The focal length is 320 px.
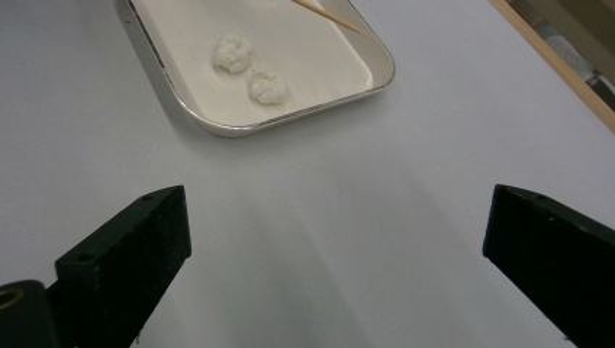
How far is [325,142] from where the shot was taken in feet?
0.628

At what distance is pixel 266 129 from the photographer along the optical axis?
7.15 inches

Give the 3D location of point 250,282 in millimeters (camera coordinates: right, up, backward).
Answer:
(-25, -48, -141)

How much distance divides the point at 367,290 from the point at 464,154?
132 mm

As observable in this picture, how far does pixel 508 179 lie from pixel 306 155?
15.7 cm

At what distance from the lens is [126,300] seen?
0.208 ft

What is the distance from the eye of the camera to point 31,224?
4.95 inches

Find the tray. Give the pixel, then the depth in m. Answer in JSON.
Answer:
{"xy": [219, 129], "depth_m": 0.156}

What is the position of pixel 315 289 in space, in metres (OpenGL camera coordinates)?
(0.004, -0.054, -0.149)

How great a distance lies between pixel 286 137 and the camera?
0.606 feet

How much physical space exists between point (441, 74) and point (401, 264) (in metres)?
0.174

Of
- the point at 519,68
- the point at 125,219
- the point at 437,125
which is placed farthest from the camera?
the point at 519,68

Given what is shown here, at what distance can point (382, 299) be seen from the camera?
0.515 feet

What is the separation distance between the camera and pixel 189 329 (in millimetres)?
126

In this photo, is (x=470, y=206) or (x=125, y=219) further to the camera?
(x=470, y=206)

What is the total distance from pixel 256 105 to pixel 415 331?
5.83 inches

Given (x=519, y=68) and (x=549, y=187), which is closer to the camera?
(x=549, y=187)

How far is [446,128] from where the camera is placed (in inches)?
9.19
